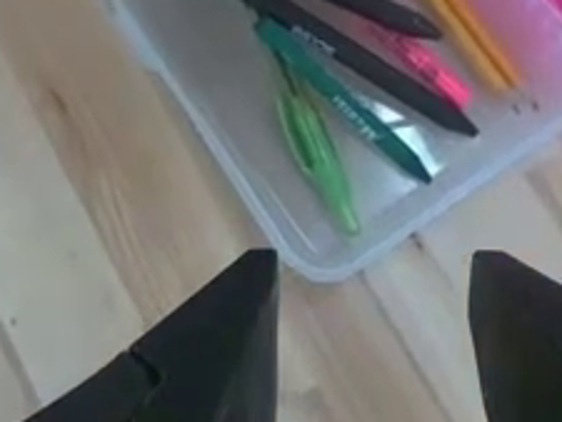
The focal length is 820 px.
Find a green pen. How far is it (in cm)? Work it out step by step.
Pixel: (278, 38)
Edge pixels: (258, 20), (427, 181)
Size in pixels = sqrt((427 - 258)^2 + (181 - 20)^2) = 233 px
True size ≈ 8.7 cm
Distance from the camera = focal length * true size / size in pixels = 820 * 8.7 / 233 = 30.6 cm
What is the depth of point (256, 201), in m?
0.294
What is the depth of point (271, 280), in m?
0.095
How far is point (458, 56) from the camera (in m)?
0.322
